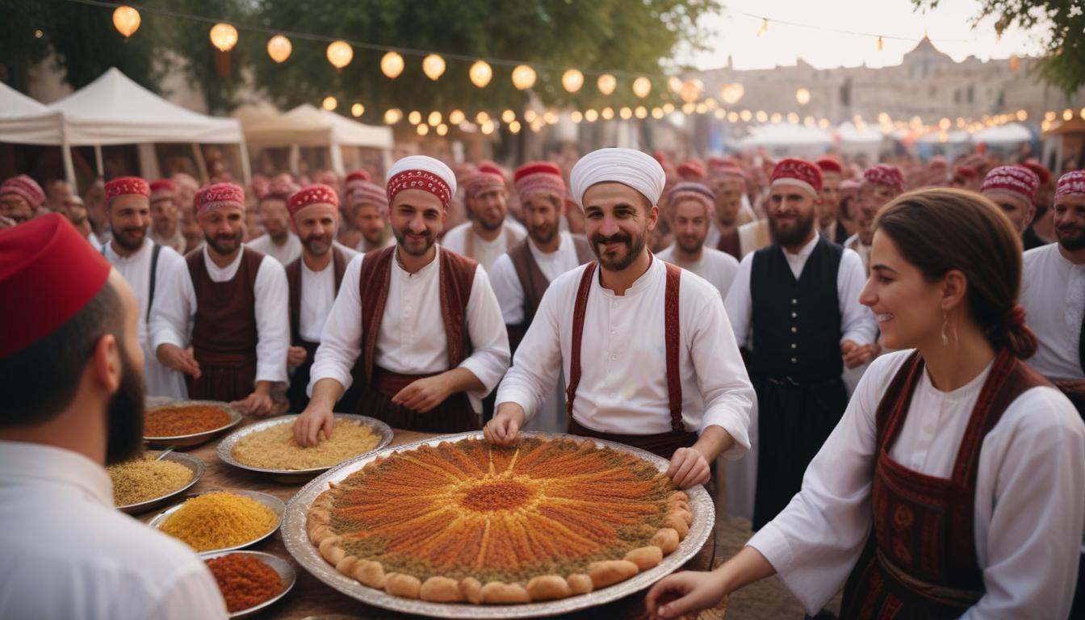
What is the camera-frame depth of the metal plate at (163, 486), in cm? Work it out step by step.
Opposite edges: (113, 497), (201, 461)
Physical span across the line of sight: about 34.3 cm
Apparent span = sqrt((201 - 113)^2 + (497 - 461)^2) = 95 px
Focal length: about 750 px
Distance = focal length * physical span / apparent span = 750 * 34.3 / 95 = 270.8 cm
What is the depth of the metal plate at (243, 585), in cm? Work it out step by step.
Opposite edges: (212, 575), (295, 575)
Physical span across the line of sight: about 23.4 cm
Apparent span = 295 - 212 = 83 px
Distance = focal length * physical span / apparent span = 750 * 23.4 / 83 = 211.4 cm
